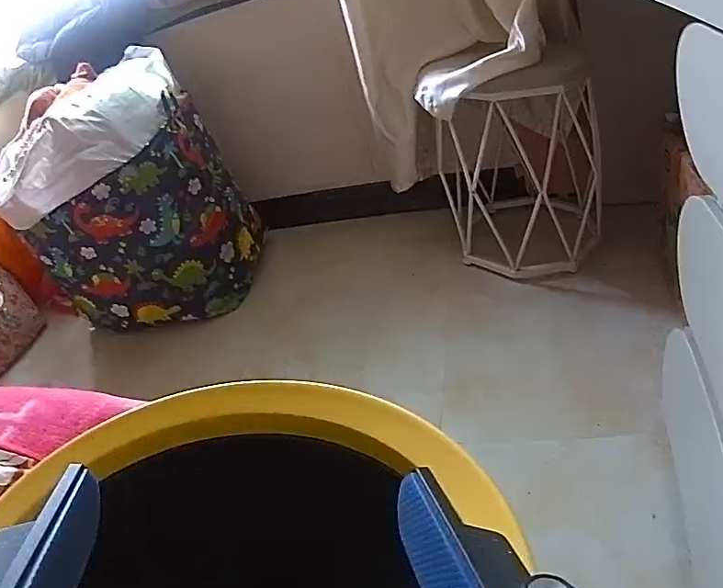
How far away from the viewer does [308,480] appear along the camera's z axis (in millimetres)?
273

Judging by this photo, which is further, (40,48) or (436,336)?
(40,48)

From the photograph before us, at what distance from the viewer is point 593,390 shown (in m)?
0.893

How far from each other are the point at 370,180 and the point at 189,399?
48.71 inches

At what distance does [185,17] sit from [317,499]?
1325mm

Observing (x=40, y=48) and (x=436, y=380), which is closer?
(x=436, y=380)

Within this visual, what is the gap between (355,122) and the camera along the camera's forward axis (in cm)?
137.2

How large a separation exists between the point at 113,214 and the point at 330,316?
51.1 cm

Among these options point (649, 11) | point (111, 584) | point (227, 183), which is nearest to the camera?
point (111, 584)

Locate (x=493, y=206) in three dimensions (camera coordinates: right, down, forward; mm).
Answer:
(321, -210, 1322)

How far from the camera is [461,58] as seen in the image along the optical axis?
104.9cm

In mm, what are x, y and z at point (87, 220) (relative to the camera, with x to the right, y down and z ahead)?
(-565, -162, 1076)

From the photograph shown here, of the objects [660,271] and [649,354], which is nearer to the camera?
[649,354]

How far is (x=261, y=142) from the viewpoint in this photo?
1429mm

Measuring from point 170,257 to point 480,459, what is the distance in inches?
30.22

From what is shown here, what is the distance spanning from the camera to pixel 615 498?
2.350ft

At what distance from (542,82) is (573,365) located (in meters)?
0.497

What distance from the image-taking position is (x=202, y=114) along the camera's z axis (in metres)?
1.387

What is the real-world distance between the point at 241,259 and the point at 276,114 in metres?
0.387

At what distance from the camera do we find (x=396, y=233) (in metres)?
1.427

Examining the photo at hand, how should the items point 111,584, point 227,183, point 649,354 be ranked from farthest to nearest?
point 227,183, point 649,354, point 111,584

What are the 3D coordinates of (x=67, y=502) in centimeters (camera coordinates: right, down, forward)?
(-5.6, 4.0, 9.3)

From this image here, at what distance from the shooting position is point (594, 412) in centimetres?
85.4
